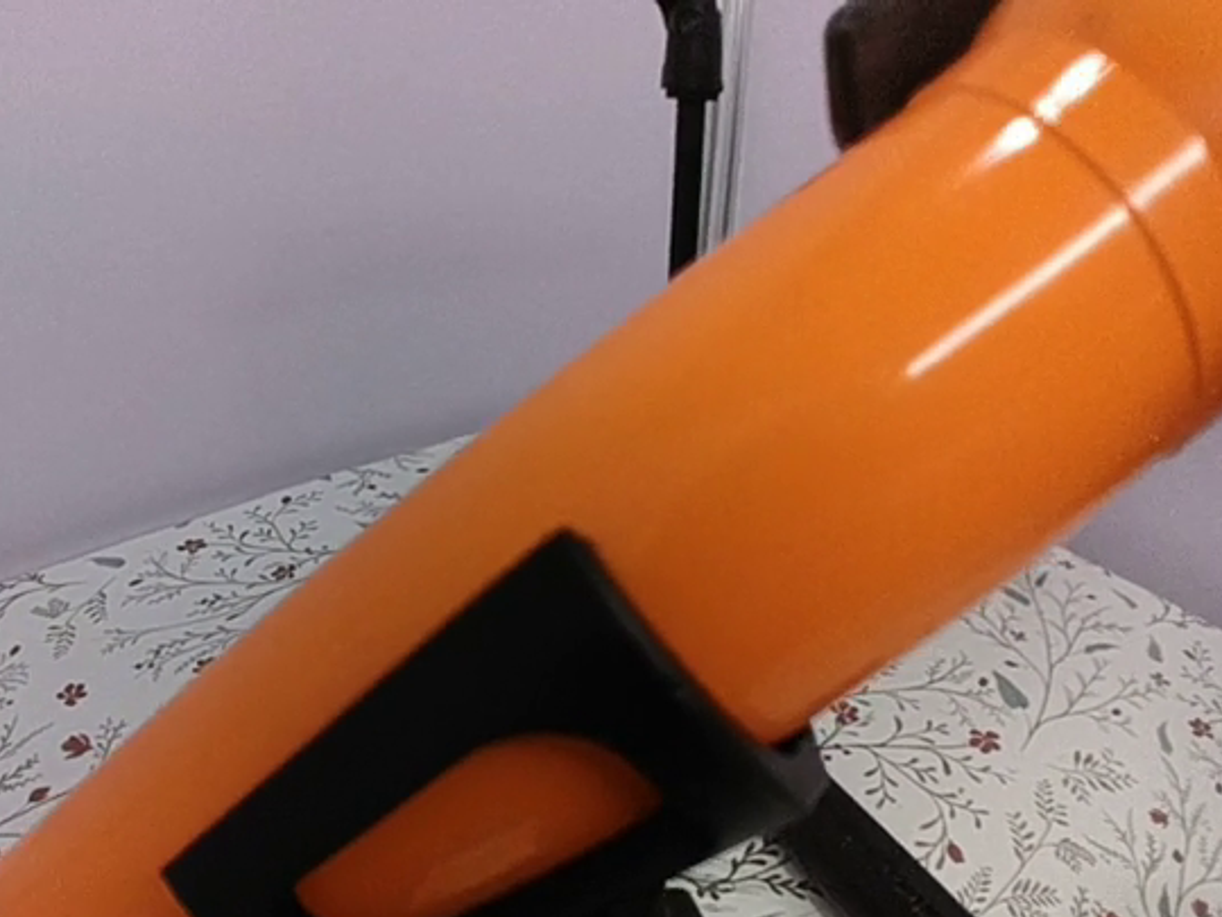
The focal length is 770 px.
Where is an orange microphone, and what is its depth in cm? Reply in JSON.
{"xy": [1019, 295], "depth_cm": 3.9}
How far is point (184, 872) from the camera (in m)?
0.052
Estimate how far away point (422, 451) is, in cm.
58.9
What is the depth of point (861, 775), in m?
0.315
